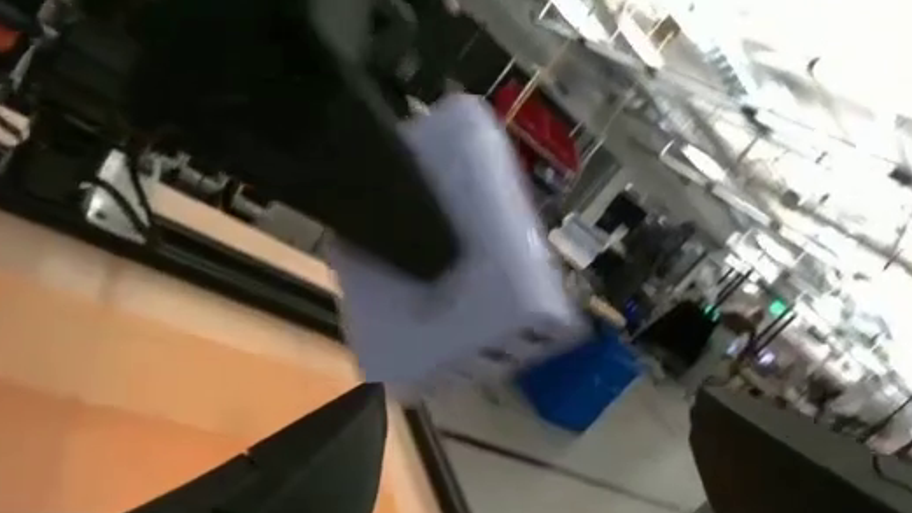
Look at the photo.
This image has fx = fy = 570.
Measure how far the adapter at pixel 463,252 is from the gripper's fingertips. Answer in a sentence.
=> The straight-line distance between the gripper tips and the adapter at pixel 463,252 is 3.6 cm.
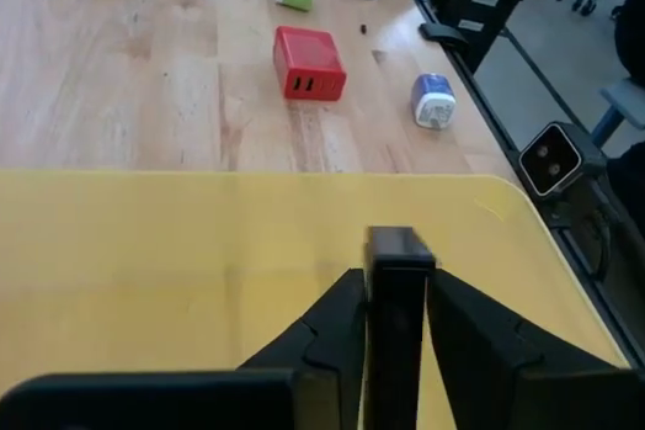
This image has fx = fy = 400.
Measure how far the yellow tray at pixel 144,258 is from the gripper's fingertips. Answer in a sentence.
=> The straight-line distance between the gripper tips and the yellow tray at pixel 144,258 is 12.4 cm.
